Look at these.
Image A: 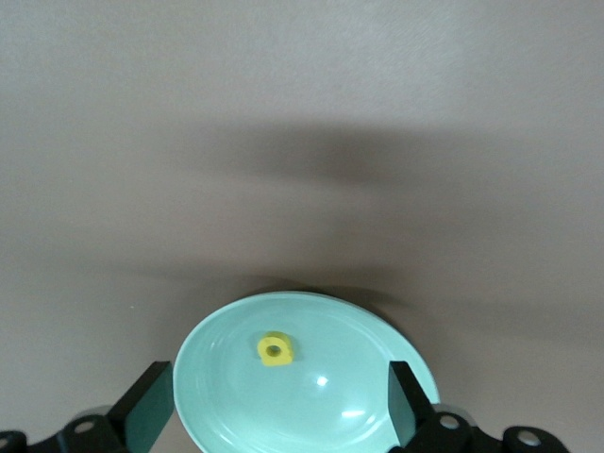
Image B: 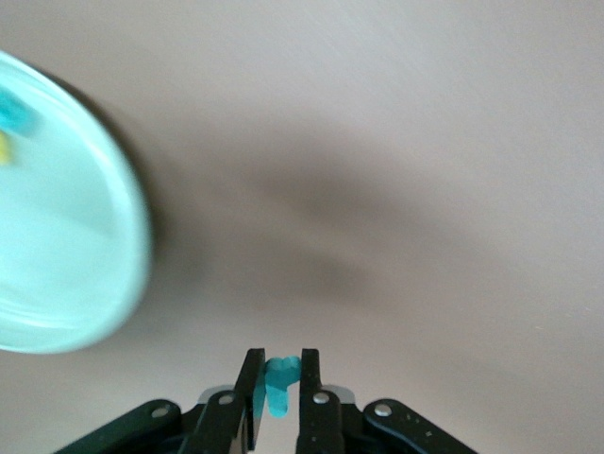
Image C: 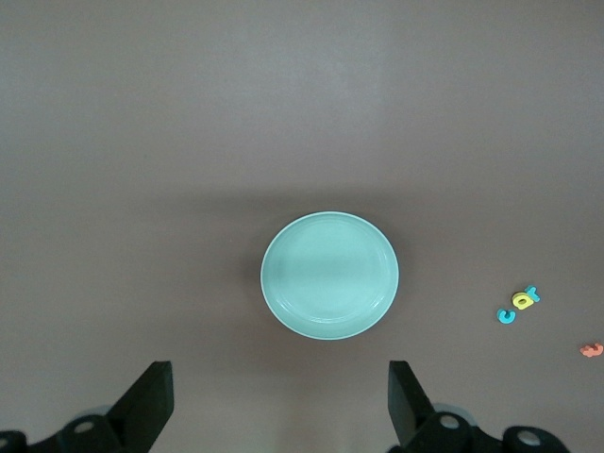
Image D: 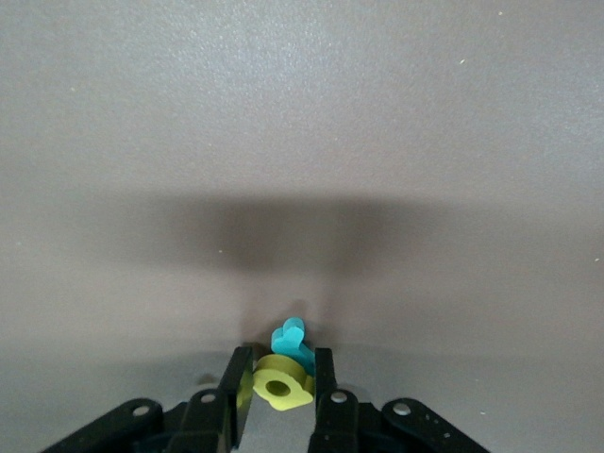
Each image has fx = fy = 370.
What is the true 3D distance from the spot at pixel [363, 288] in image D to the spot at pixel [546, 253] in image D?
Straight line: 8.2 centimeters.
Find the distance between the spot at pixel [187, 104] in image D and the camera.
13.6 centimeters.
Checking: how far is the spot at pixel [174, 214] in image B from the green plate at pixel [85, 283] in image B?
They're about 8.7 centimeters apart.
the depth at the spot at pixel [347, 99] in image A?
It's about 21.5 centimeters away.
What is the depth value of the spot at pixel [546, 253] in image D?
The camera is 15.8 centimeters from the spot at pixel [546, 253] in image D.
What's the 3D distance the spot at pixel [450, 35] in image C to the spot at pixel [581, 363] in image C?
Estimated: 55.2 centimeters.
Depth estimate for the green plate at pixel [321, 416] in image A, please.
29.7 centimeters.
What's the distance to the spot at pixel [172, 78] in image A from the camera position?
I'd say 22.4 centimeters.
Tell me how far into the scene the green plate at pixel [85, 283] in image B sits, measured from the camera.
About 26.1 centimeters from the camera.
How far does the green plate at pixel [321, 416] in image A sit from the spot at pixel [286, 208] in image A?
I'd say 17.5 centimeters.
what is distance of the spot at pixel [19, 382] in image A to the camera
Looks like 33.7 centimeters.
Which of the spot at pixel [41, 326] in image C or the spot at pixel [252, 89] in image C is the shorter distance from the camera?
It's the spot at pixel [252, 89] in image C.
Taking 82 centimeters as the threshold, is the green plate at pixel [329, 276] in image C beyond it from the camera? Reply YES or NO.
NO.
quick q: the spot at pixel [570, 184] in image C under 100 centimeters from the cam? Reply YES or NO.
YES.
